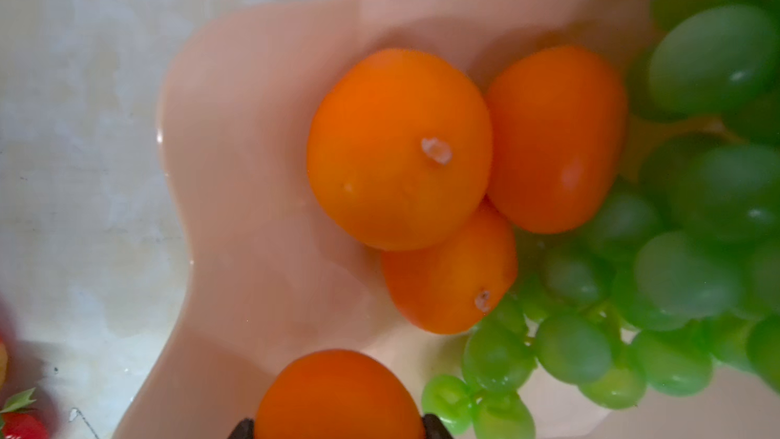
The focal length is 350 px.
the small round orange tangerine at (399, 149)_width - 4cm.
